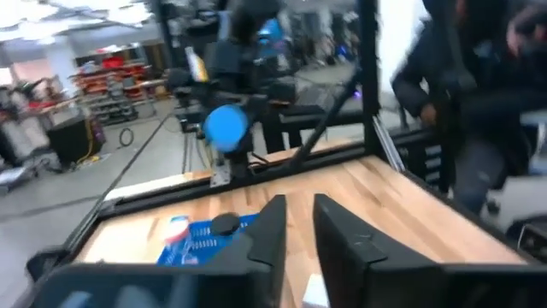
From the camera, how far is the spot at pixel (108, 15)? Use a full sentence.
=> Relative to the camera, the spot at pixel (108, 15) sits at a depth of 421.7 cm.
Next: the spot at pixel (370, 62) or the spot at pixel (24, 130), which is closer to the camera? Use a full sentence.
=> Of the spot at pixel (370, 62) and the spot at pixel (24, 130), the one in front from the camera's view is the spot at pixel (370, 62).
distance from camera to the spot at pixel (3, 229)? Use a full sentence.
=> The camera depth at the spot at pixel (3, 229) is 246.9 cm.
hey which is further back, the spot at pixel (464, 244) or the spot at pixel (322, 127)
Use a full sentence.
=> Of the spot at pixel (464, 244) and the spot at pixel (322, 127), the more remote from the camera is the spot at pixel (322, 127).
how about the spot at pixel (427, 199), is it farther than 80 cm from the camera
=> No.
